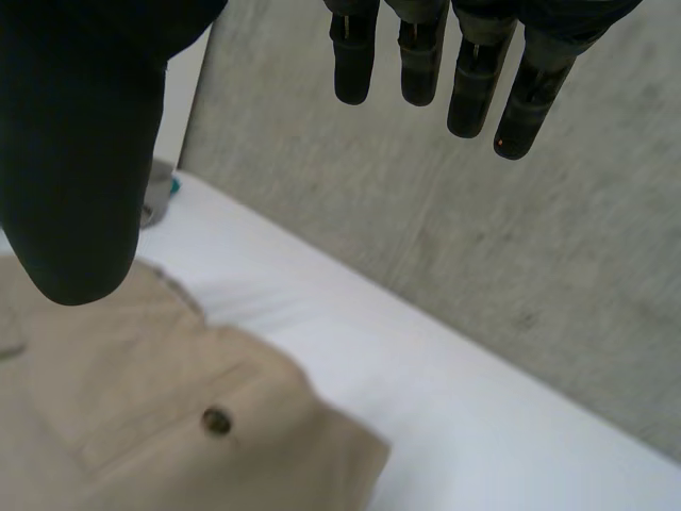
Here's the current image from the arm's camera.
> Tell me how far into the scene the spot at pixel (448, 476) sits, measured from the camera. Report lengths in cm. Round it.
I'd estimate 35 centimeters.
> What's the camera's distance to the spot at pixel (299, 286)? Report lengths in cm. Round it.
Roughly 60 centimeters from the viewpoint.
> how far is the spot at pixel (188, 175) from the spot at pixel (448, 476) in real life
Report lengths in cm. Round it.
It's about 82 centimeters.
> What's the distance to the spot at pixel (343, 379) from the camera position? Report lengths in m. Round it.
The spot at pixel (343, 379) sits about 0.43 meters away.
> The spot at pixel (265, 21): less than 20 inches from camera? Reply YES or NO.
NO
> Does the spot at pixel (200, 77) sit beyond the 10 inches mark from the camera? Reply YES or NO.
YES
